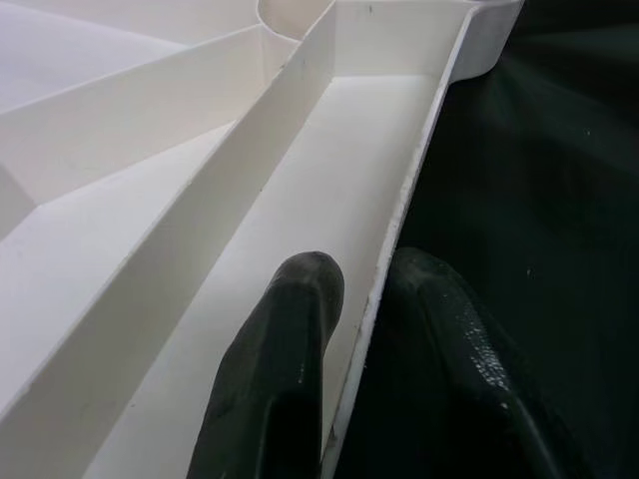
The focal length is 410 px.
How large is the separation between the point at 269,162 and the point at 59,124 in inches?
3.36

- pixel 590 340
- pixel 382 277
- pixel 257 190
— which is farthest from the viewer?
pixel 257 190

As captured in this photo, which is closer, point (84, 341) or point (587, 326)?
point (84, 341)

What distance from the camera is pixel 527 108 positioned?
0.666ft

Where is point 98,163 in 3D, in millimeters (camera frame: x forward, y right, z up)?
(180, -100, 33)

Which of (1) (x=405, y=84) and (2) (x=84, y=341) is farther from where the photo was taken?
(1) (x=405, y=84)

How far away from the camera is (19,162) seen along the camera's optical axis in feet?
0.533

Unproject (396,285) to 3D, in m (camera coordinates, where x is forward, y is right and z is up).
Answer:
(0.081, 0.015, -0.010)

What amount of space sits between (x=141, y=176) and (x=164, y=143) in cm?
2.0

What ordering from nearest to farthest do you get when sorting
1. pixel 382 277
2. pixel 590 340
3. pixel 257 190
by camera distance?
pixel 382 277, pixel 590 340, pixel 257 190

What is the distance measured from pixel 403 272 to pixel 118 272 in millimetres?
71

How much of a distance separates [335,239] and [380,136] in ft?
0.213

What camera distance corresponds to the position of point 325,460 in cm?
6.6

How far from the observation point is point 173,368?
125mm

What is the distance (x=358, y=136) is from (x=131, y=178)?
0.107m

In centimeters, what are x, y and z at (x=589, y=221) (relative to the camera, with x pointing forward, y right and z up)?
(15.7, 10.3, 0.7)

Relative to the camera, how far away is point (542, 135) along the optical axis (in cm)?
19.0

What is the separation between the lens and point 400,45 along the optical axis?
0.211 metres

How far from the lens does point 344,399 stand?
71 millimetres

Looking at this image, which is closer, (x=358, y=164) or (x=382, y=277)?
(x=382, y=277)

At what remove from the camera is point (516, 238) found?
0.150 m

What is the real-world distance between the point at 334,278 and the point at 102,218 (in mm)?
130

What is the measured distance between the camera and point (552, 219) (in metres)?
0.155
